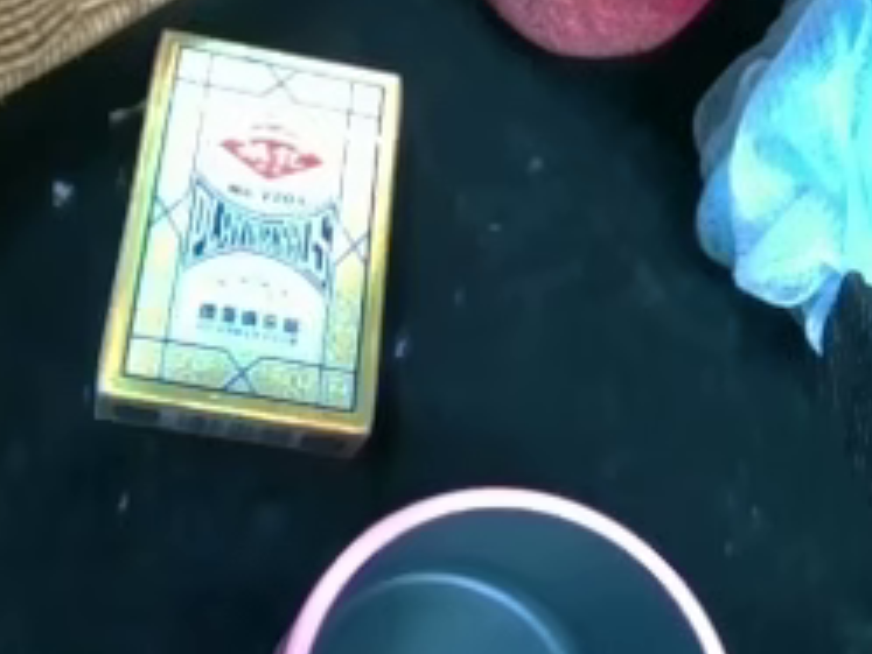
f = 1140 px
Let me know whether the card box at (250, 239) exceeds 80 mm in width.

No.

